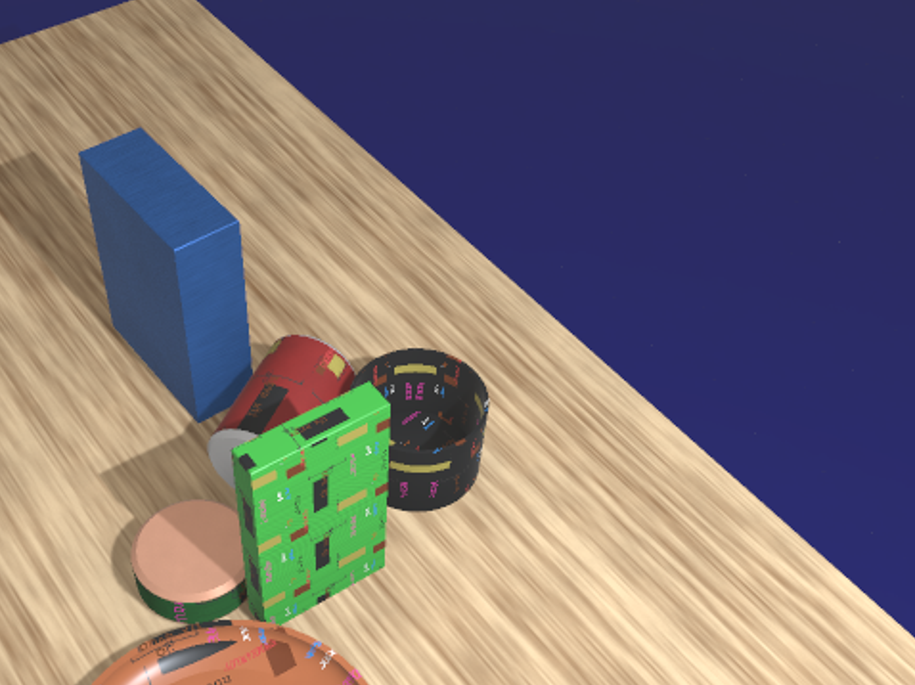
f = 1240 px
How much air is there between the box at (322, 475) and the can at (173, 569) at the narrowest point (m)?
0.005 m
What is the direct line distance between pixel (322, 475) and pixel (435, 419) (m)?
0.227 m
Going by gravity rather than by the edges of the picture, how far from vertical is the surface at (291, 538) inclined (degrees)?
0 deg
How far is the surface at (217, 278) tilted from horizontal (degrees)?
90 deg
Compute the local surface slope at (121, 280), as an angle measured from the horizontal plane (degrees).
90 deg
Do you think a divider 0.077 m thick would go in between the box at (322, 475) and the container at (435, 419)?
No
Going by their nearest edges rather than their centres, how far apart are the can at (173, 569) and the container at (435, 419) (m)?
0.095 m
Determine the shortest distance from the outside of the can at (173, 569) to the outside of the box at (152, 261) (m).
0.096 m
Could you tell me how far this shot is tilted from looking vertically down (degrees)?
44 deg
